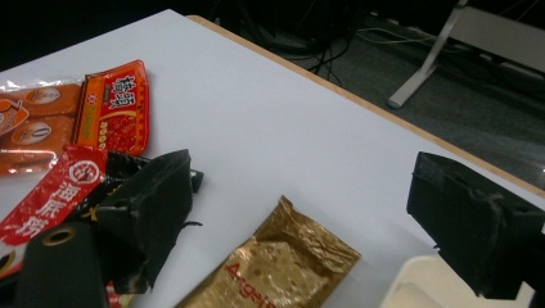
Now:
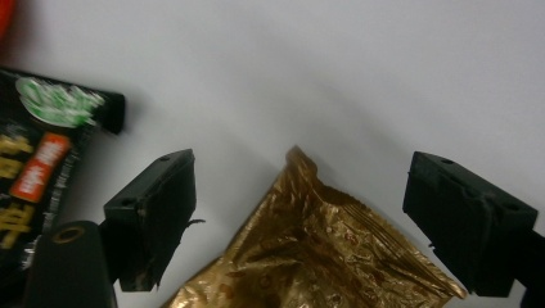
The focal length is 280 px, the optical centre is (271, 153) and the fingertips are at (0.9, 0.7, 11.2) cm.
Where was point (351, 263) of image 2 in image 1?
[310, 247]
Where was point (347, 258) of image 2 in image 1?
[308, 245]
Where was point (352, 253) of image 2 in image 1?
[310, 243]
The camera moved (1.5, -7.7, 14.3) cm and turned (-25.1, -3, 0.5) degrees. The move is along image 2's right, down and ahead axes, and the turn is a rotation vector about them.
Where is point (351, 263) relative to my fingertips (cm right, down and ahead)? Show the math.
In image 1: (310, 247)
Lens distortion: small
Corrected for the turn = (310, 247) rotated by (25.1, 3, -0.5) degrees = (323, 121)
Disparity in y = 121 - 263 = -142 px
Pixels from centre = 121 - 153 = -32 px
Depth = (focal length * move down - pixels from centre * move ahead) / disparity = (280 * (-7.7) - (-32) * 14.3) / (-142) = (-2156 - (-457.6)) / (-142) = -1698.4 / (-142) = 12.0 cm
Right of the camera = (x - centre x) * depth / focal length = (351 - 271) * 12.0 / 280 = 3.4 cm
Down from the camera = (y - centre y) * depth / focal length = (263 - 153) * 12.0 / 280 = 4.7 cm
From the fingertips = (right, down, depth) - fingertips = (3.4, 4.7, 12.0) - (0.9, 0.7, 11.2) = (2.5, 4.0, 0.8) cm
Between the fingers? no
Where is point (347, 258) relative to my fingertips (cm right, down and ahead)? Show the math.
In image 1: (308, 245)
Lens distortion: small
Corrected for the turn = (308, 245) rotated by (25.1, 3, -0.5) degrees = (322, 119)
Disparity in y = 119 - 258 = -139 px
Pixels from centre = 119 - 153 = -34 px
Depth = (focal length * move down - pixels from centre * move ahead) / disparity = (280 * (-7.7) - (-34) * 14.3) / (-139) = (-2156 - (-486.2)) / (-139) = -1669.8 / (-139) = 12.0 cm
Right of the camera = (x - centre x) * depth / focal length = (347 - 271) * 12.0 / 280 = 3.3 cm
Down from the camera = (y - centre y) * depth / focal length = (258 - 153) * 12.0 / 280 = 4.5 cm
From the fingertips = (right, down, depth) - fingertips = (3.3, 4.5, 12.0) - (0.9, 0.7, 11.2) = (2.4, 3.8, 0.8) cm
Between the fingers? no
